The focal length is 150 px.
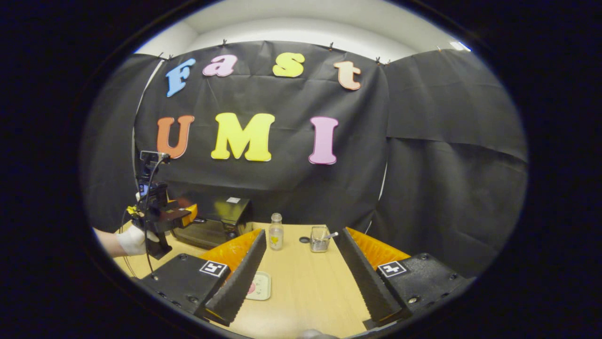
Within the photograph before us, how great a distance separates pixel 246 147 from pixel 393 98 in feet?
3.471

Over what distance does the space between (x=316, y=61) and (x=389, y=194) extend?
44.84 inches

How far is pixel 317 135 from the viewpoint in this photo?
0.823 meters

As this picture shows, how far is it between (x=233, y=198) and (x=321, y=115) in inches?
27.60

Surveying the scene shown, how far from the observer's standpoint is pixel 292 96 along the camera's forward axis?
2.594 feet

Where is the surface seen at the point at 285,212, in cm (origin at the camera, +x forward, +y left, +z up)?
(87.7, 9.6, -26.4)

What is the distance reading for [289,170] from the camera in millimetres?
840

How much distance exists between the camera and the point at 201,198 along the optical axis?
566 millimetres

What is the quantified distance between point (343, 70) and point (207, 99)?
94.1 centimetres

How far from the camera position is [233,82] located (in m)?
0.710

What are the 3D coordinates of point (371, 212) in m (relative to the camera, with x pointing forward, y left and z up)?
(0.964, -0.502, -0.318)

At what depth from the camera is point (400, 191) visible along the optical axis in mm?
756

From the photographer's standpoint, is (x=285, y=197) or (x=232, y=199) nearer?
(x=232, y=199)

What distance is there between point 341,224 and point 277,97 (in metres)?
1.008

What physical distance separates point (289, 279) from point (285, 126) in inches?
32.50

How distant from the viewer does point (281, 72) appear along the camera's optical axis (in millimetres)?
756

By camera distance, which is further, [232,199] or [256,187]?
[256,187]

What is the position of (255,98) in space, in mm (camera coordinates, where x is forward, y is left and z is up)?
(758, 269, 499)

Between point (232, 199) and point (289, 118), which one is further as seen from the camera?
point (289, 118)

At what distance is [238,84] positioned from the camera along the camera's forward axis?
71.9 centimetres

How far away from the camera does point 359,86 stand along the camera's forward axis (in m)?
0.833
